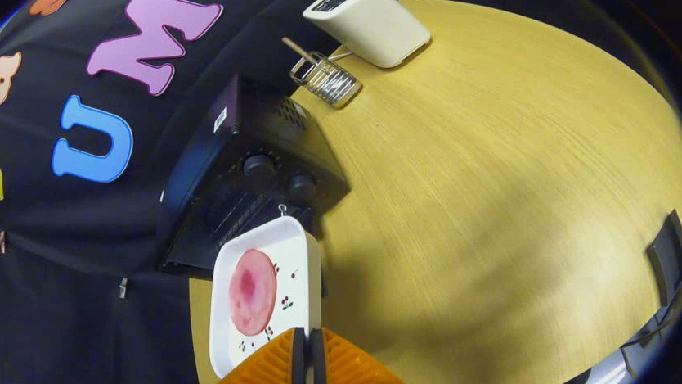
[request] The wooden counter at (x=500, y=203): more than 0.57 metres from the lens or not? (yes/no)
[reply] No.
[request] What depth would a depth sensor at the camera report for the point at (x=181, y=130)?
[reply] 0.725 metres.
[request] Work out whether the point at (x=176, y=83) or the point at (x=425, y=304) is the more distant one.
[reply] The point at (x=176, y=83).
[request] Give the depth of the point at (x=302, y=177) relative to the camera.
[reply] 0.316 metres.
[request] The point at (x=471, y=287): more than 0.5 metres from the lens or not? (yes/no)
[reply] No.
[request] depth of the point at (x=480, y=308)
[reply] 0.206 metres.
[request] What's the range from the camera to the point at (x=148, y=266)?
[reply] 0.820 metres.
